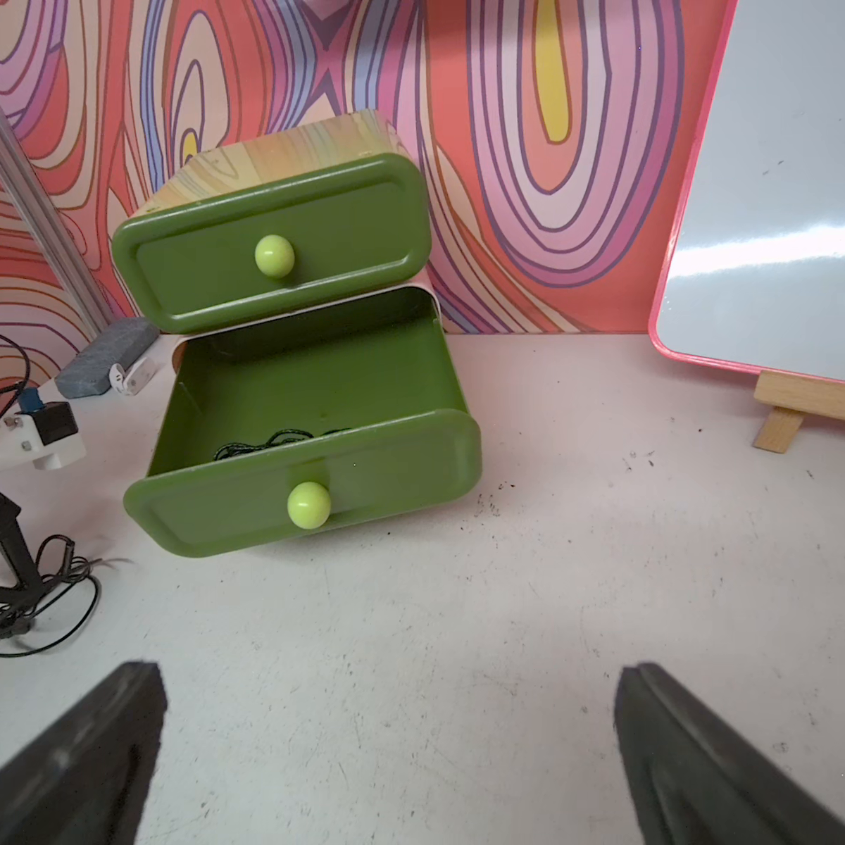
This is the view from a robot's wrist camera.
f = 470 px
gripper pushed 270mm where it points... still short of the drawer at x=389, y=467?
No.

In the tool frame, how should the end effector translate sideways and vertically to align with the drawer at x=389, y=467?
Left 7mm and down 56mm.

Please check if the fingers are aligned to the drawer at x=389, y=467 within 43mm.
No.

